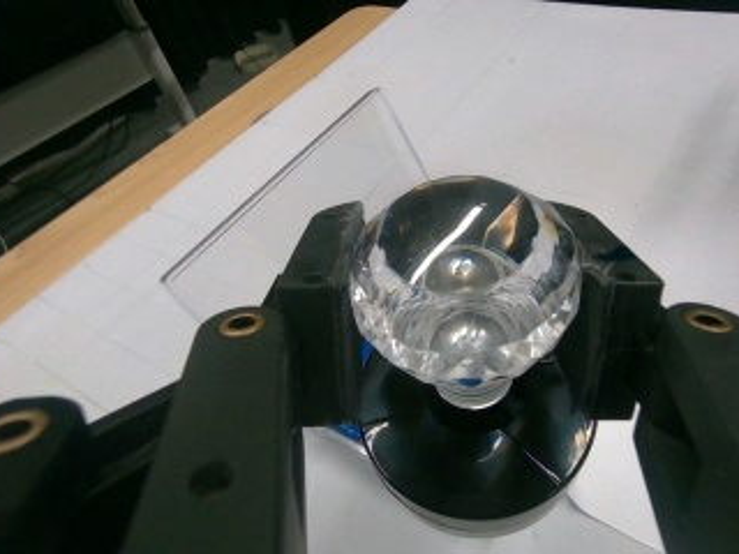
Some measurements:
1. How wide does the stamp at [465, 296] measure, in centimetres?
About 4.4 cm
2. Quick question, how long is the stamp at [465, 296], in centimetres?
About 6.9 cm
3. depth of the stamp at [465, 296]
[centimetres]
About 8.8 cm
